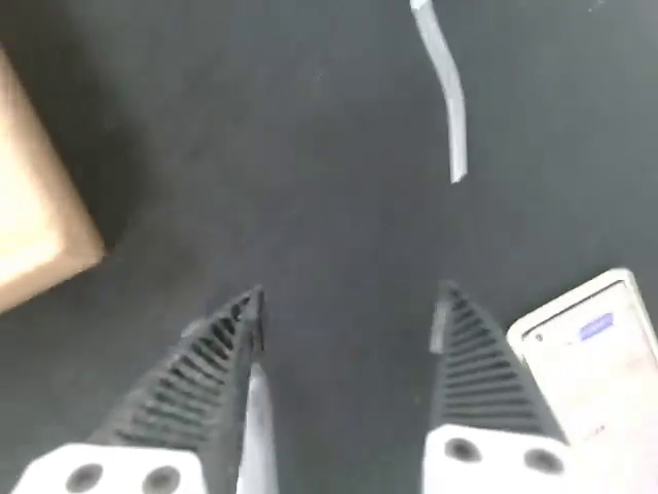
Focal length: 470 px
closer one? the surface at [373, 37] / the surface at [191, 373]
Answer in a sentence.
From the camera's viewpoint, the closer of the surface at [373, 37] and the surface at [191, 373] is the surface at [191, 373].

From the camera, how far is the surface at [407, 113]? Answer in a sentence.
In camera coordinates, the surface at [407, 113] has a depth of 23.9 cm.

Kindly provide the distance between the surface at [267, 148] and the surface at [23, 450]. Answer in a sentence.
The actual distance between the surface at [267, 148] and the surface at [23, 450] is close to 16.4 cm.

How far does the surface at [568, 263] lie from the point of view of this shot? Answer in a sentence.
The z-distance from the camera to the surface at [568, 263] is 24.8 cm.

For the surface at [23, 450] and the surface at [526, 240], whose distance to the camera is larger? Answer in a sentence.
Between the surface at [23, 450] and the surface at [526, 240], the greater distance from the camera belongs to the surface at [526, 240].

